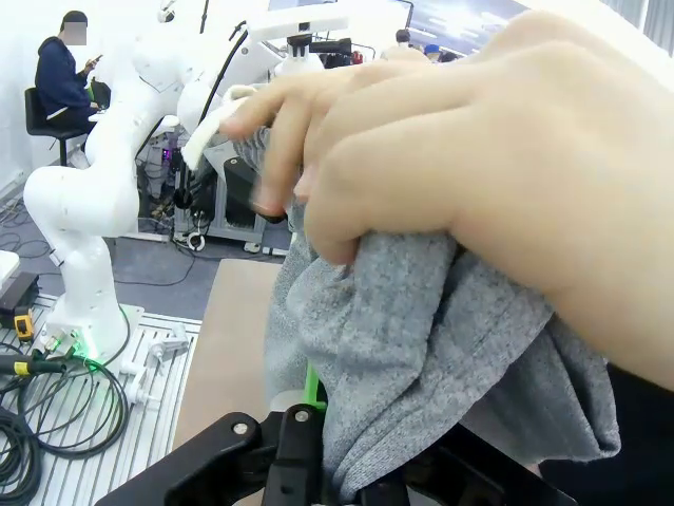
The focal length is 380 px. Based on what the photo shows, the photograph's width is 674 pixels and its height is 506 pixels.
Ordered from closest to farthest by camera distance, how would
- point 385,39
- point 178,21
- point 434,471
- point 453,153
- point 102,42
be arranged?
point 453,153, point 434,471, point 178,21, point 102,42, point 385,39

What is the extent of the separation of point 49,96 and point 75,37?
0.538 metres

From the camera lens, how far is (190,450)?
3.14 inches

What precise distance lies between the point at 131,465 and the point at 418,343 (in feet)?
2.142

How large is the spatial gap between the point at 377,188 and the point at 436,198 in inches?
0.45

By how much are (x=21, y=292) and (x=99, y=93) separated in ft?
9.730

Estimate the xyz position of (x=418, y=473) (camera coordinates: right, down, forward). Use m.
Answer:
(0.021, 0.057, 0.086)

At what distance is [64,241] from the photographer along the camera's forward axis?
0.576m

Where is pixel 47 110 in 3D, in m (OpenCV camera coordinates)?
(-2.119, -1.058, 2.091)

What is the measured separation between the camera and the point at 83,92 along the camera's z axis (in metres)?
2.284

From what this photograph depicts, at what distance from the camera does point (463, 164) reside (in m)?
0.062

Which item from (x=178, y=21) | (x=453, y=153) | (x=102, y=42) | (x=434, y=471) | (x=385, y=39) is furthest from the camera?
(x=385, y=39)

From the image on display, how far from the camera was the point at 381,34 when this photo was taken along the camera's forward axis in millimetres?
3965

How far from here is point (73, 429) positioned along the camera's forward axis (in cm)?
51.5

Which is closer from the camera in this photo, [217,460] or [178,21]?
[217,460]

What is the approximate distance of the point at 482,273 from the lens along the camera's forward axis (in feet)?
0.234

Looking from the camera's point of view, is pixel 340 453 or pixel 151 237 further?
pixel 151 237

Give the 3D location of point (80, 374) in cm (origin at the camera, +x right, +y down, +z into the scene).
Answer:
(-51.4, 24.0, 61.7)

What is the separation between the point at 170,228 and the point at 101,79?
2037mm

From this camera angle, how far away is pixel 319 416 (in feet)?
0.308

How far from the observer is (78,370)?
0.623 metres

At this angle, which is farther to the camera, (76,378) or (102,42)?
(102,42)

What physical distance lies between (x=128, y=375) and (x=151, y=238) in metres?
1.907
